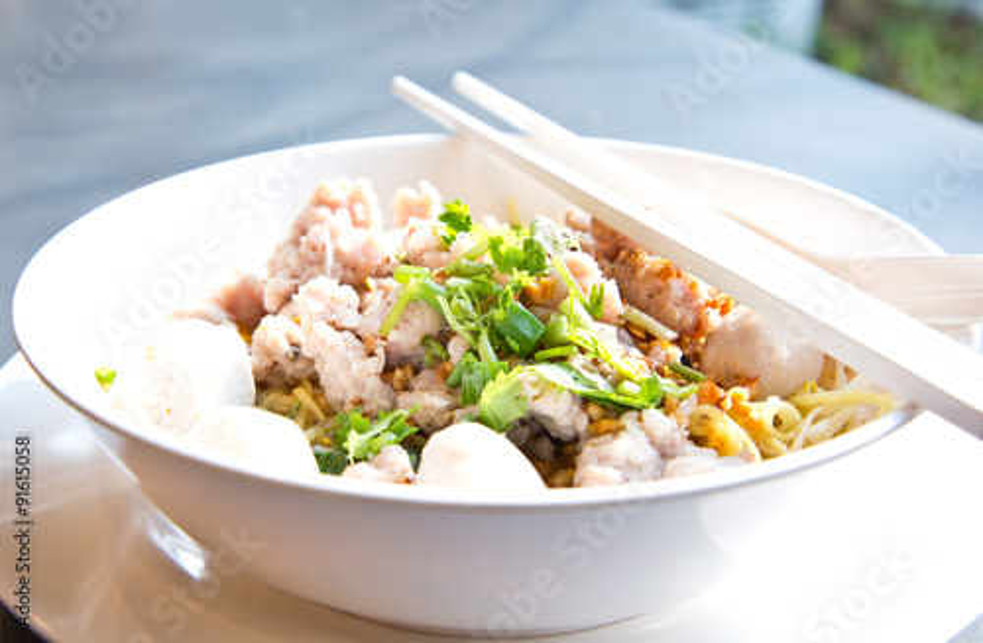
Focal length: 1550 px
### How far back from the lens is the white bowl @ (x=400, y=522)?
About 27.2 centimeters

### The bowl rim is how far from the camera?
About 26.9 centimeters

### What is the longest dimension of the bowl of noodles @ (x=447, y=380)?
About 19.7 centimeters

